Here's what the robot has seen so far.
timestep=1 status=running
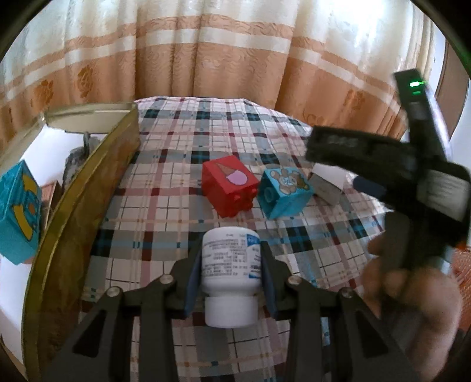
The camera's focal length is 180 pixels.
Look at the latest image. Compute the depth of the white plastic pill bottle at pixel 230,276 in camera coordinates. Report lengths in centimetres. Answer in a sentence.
It's 8.7 cm away.

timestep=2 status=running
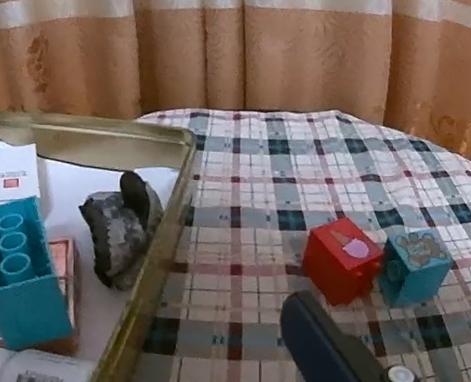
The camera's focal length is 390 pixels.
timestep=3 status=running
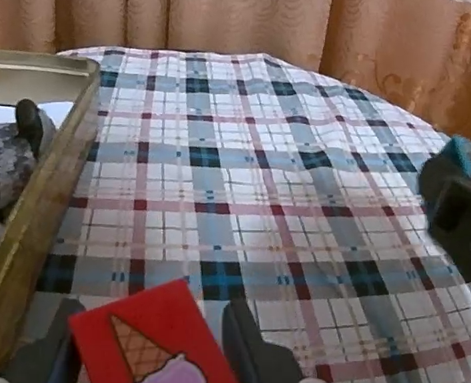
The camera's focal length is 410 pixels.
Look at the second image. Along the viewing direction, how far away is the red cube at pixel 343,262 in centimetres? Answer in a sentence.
The camera is 20.6 cm from the red cube at pixel 343,262.

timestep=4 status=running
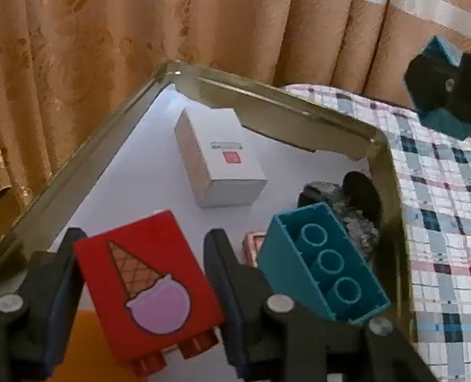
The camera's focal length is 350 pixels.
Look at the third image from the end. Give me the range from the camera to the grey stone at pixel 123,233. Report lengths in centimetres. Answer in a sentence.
It's about 19.9 cm away.

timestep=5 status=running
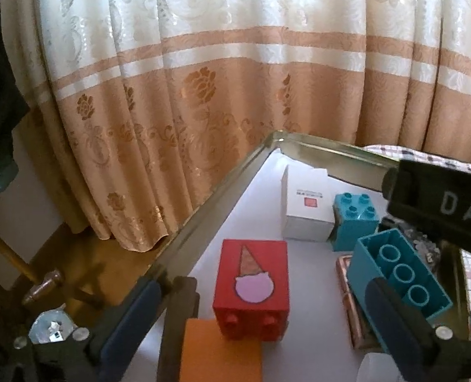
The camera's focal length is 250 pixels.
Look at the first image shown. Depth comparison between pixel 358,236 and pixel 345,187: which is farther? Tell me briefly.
Looks like pixel 345,187.

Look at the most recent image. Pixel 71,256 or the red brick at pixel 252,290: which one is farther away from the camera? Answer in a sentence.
Pixel 71,256, it's more distant.

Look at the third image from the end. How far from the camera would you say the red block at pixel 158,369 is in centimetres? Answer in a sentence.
That's 8.3 cm.

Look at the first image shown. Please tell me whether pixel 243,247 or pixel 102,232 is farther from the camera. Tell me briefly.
Pixel 102,232.

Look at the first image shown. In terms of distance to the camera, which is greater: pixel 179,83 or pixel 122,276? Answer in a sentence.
The more distant is pixel 179,83.

